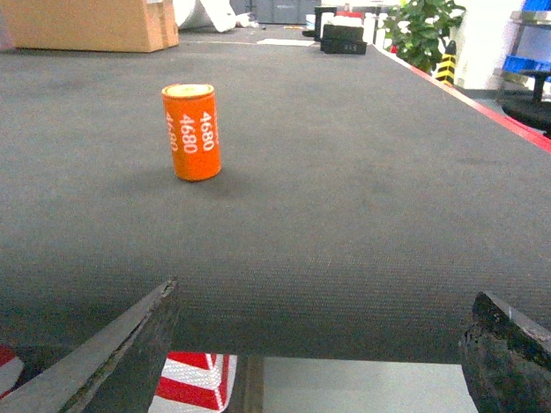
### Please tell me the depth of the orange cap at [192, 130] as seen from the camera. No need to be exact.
About 315 mm

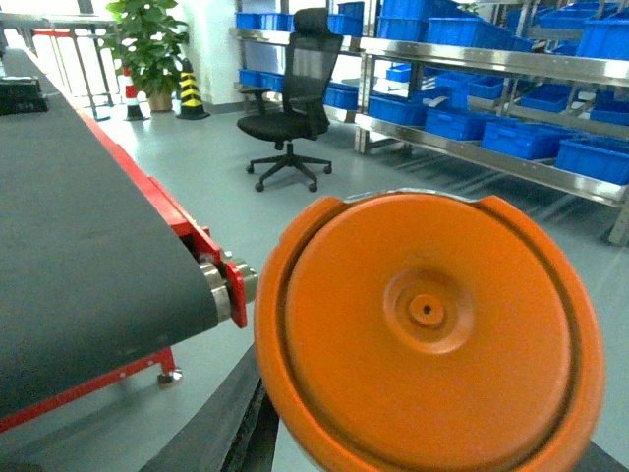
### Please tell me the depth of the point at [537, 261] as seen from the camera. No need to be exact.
About 67 mm

